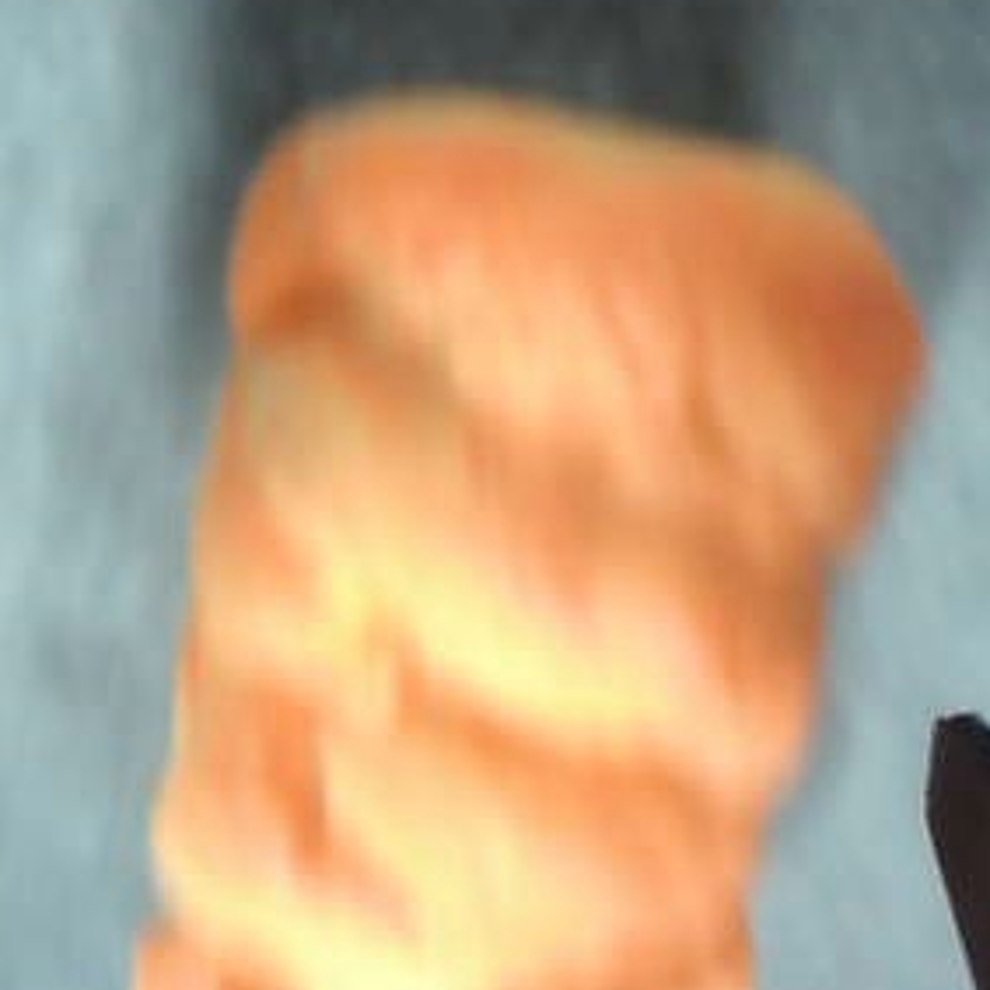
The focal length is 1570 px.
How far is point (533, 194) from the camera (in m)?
0.124
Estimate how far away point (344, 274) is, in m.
0.125
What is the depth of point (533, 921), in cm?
12.5
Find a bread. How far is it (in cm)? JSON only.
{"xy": [515, 662], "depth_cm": 12.1}
